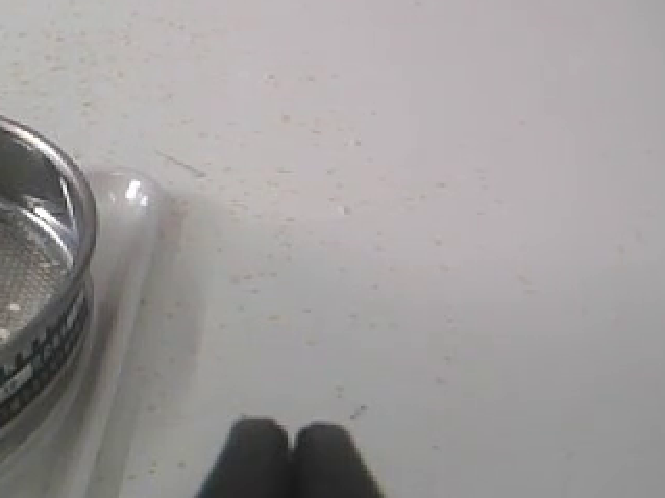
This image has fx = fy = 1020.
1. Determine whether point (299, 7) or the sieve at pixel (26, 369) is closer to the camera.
the sieve at pixel (26, 369)
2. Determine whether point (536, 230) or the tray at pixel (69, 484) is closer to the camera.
the tray at pixel (69, 484)
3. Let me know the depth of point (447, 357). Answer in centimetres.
39.3 cm
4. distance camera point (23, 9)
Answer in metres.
0.670 m
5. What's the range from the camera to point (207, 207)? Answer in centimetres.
47.8 cm
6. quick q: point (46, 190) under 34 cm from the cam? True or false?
false
